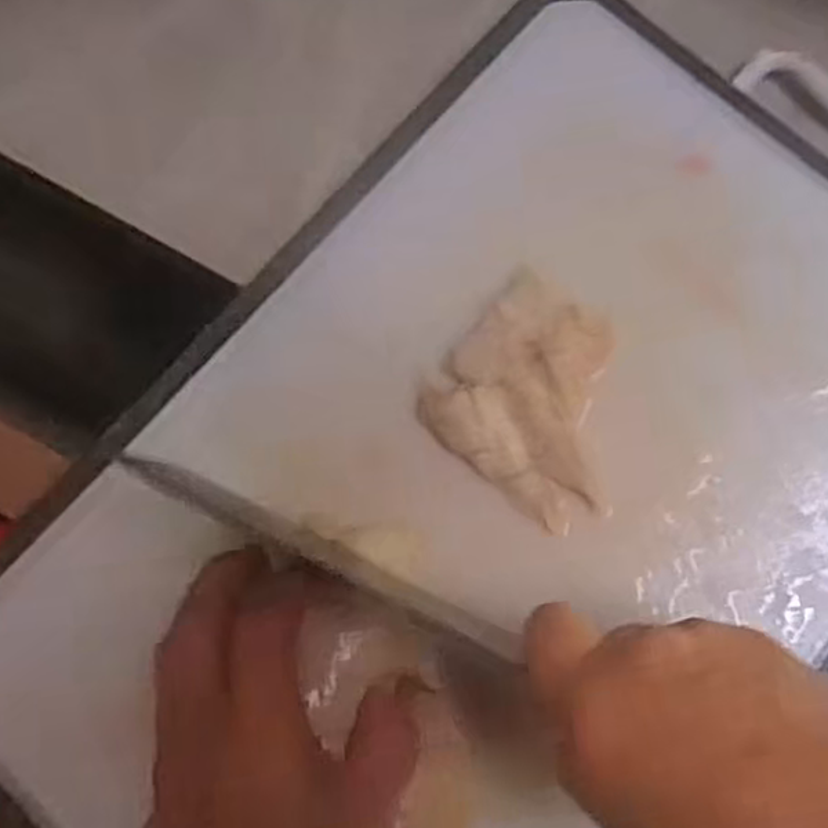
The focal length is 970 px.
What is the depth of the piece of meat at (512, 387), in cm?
40.8
